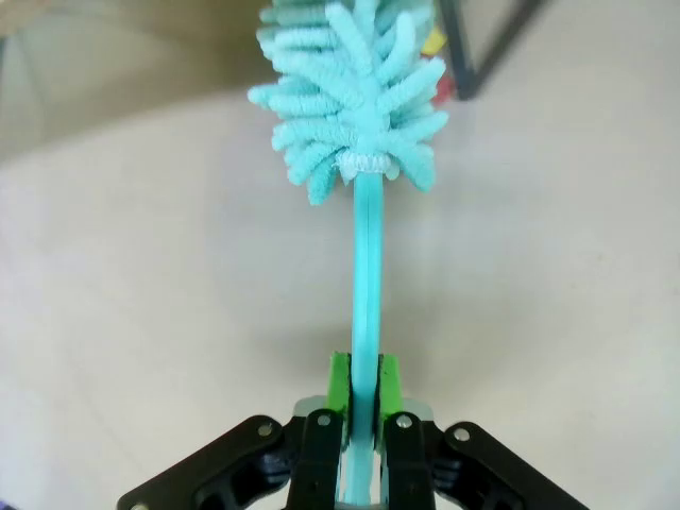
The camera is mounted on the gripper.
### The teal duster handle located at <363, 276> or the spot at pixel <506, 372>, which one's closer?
teal duster handle located at <363, 276>

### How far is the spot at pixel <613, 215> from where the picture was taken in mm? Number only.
178

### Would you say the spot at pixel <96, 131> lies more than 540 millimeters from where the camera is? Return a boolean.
False

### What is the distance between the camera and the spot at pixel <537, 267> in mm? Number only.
192

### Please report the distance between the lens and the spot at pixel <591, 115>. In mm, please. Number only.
172

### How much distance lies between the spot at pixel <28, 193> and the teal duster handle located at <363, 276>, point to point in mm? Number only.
318

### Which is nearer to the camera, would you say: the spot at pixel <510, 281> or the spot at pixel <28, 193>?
spot at pixel <510, 281>

